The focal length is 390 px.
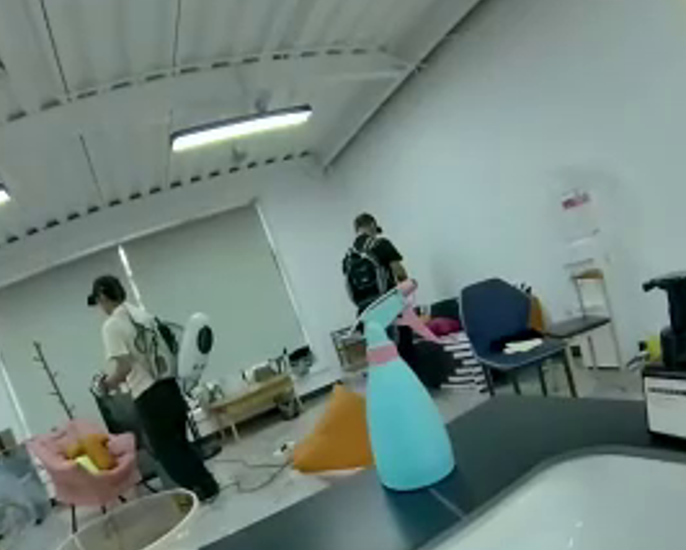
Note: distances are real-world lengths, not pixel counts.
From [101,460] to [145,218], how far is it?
282.8cm

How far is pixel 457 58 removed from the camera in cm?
325.3

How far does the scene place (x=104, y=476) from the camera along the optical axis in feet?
7.16

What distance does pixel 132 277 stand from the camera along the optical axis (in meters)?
4.02

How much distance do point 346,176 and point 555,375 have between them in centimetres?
339.6

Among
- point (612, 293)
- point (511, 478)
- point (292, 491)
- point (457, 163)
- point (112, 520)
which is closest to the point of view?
point (511, 478)

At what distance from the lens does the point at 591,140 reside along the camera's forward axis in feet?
8.31

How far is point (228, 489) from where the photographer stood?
7.887 feet

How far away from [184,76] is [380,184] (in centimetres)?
243.3

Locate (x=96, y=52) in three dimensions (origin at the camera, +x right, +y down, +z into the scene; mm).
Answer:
(-1407, -1452, 2036)

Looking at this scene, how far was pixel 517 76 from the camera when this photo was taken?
9.416ft

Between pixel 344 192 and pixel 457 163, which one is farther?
pixel 344 192

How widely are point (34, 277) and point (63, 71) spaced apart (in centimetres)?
263.4

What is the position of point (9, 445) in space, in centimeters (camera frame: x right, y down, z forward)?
(-349.2, 164.6, 286.0)

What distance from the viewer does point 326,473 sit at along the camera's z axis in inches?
63.06

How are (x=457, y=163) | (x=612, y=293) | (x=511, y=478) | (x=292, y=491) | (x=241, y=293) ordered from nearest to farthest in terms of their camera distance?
(x=511, y=478) < (x=292, y=491) < (x=612, y=293) < (x=457, y=163) < (x=241, y=293)

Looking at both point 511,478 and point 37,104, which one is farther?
point 37,104

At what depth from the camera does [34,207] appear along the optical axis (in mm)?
3171

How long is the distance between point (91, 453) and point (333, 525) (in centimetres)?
289.0

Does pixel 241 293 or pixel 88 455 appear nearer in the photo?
pixel 88 455

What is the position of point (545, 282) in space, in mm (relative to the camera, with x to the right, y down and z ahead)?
(1600, 12, 3058)

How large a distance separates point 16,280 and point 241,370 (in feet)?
9.27

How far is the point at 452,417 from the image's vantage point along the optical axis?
8.664 ft
